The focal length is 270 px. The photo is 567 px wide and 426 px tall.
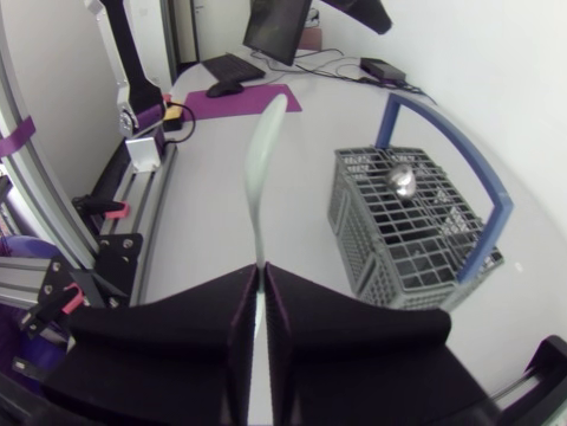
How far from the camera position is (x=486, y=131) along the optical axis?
0.643m

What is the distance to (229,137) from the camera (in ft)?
1.984

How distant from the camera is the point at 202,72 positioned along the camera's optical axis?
1025mm

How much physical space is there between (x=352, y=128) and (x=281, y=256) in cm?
43.5

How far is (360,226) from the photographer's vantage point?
0.294m

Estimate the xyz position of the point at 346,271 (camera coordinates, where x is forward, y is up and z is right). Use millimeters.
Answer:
(353, -80, 86)

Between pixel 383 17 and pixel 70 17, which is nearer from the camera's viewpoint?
pixel 383 17

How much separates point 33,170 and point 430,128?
881 mm

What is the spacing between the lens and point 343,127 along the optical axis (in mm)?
654

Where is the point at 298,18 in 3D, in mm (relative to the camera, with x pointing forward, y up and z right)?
(774, 688, 66)

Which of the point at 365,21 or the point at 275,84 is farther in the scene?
the point at 275,84

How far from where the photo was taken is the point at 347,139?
611 millimetres

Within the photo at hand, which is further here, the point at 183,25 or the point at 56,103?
the point at 183,25

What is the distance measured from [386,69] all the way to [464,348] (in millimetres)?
1065

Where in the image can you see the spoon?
(261, 155)

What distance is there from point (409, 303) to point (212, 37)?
4530 millimetres

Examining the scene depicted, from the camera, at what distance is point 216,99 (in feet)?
2.531

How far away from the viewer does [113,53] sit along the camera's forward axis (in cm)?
30.3
